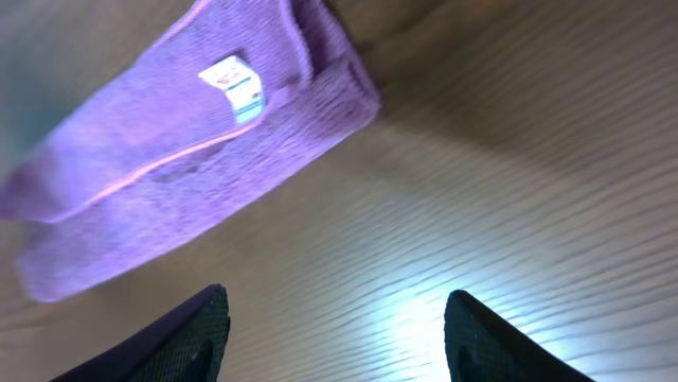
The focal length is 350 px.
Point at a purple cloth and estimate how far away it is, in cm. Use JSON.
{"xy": [156, 113], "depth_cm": 20.5}
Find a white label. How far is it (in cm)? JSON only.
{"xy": [229, 74], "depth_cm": 18.1}
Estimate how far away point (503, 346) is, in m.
0.063
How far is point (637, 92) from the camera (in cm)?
13.7
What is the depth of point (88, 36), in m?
0.243
